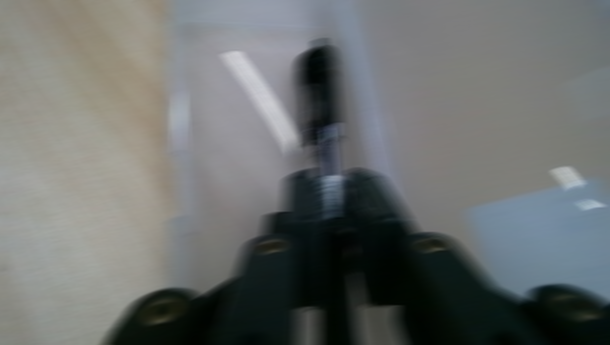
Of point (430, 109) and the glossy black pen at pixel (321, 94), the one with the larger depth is point (430, 109).
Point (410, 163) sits 14.2 cm from the camera.
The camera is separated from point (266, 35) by 14.9 cm.
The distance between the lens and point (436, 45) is 17.3 cm.
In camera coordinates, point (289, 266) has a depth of 6.4 cm.
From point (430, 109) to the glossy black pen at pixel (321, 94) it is 7.4 cm.
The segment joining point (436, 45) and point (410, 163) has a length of 7.8 cm.
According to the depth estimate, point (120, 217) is 10.8 cm from the camera.
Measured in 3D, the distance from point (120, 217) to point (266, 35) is 10.3 cm.
